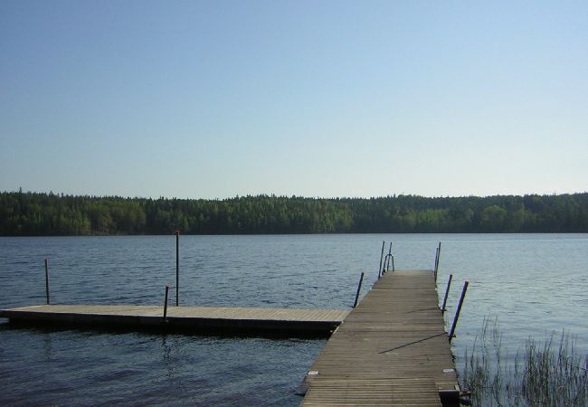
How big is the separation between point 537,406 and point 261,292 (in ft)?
73.6

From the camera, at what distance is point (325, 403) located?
927cm

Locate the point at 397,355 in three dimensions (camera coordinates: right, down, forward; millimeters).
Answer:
(2103, 3095, 12305)

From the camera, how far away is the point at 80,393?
1376 centimetres

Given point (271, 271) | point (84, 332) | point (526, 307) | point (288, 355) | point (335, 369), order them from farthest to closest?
point (271, 271)
point (526, 307)
point (84, 332)
point (288, 355)
point (335, 369)

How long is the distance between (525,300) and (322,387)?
74.2ft

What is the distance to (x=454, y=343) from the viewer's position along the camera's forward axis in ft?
63.2

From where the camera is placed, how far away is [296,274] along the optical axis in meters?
45.7

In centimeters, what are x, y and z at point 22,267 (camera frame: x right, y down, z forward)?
(-2440, 573, 5441)

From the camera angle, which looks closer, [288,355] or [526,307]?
[288,355]

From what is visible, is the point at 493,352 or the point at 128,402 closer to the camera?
the point at 128,402

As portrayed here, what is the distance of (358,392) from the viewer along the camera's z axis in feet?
32.2

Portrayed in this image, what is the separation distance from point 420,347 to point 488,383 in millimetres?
2131

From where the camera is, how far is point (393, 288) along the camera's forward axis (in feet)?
83.0

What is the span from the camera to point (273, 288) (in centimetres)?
3534

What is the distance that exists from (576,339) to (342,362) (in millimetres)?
11271

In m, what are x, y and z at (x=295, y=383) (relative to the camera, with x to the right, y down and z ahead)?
(0.03, 4.30, 14.45)

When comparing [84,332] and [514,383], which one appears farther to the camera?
[84,332]

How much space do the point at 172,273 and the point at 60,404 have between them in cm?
3455

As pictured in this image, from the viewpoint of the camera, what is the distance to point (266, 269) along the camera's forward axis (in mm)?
51594

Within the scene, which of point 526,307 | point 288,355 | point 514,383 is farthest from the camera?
point 526,307

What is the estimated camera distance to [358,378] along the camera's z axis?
1062cm

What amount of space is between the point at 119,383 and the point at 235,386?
2.85 metres
